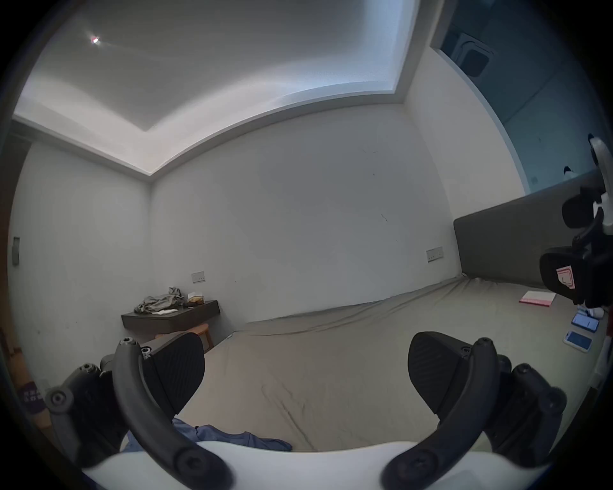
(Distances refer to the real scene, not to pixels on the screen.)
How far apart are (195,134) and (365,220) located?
2080 millimetres

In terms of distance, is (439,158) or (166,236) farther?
(166,236)

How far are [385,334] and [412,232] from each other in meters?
0.933

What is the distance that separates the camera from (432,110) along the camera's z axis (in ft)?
3.391

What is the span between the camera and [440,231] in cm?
130.9

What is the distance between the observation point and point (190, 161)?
1.682 meters

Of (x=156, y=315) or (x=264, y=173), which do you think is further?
(x=264, y=173)

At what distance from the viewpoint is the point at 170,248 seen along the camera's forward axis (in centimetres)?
165.8

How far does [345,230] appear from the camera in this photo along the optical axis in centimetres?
143.0

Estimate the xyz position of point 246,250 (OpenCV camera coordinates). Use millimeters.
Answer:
(-527, 40, 1535)

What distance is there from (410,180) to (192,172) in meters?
2.236

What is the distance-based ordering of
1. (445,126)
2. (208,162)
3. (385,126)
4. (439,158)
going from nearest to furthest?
(445,126) → (439,158) → (385,126) → (208,162)

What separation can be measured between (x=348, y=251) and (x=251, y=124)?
1530mm

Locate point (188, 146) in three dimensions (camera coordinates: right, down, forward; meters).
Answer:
(-1.356, -1.143, 1.588)

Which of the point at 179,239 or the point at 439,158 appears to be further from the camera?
the point at 179,239

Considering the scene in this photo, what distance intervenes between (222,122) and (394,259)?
2207 mm

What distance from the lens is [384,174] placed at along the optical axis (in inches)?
55.28

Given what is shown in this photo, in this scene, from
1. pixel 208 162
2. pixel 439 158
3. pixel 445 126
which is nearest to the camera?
pixel 445 126

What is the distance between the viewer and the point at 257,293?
1505mm

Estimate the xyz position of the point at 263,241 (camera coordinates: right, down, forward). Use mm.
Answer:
(-368, -32, 1518)

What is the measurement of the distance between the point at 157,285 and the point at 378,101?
3.231 meters

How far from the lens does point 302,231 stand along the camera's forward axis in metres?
1.476

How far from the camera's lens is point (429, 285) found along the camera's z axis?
1.301m
